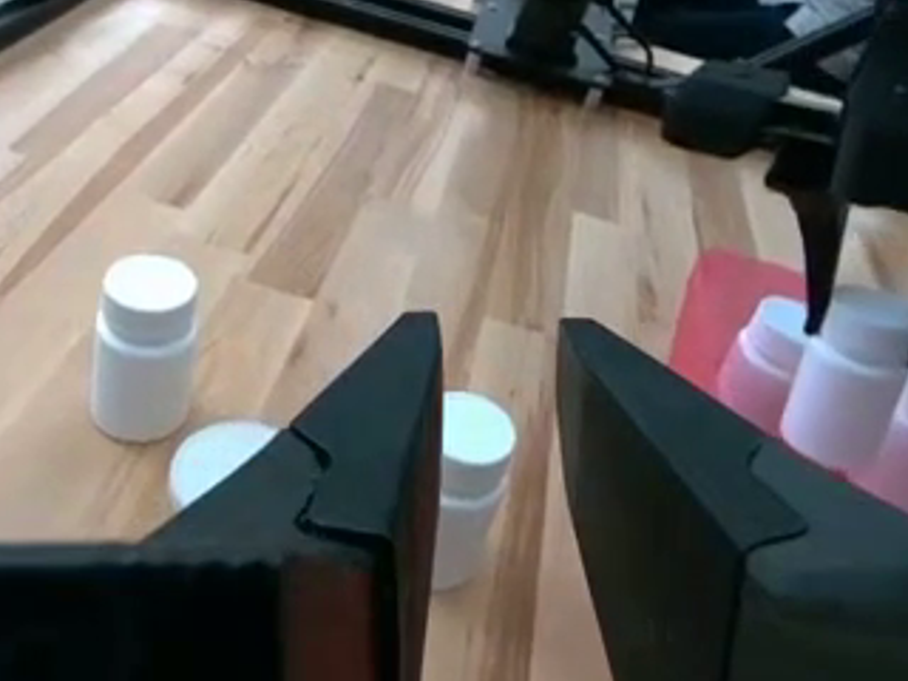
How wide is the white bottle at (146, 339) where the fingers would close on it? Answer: Approximately 1.5 inches
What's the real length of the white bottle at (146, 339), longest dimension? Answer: Approximately 3.1 inches
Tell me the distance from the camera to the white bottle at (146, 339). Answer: Approximately 13.8 inches
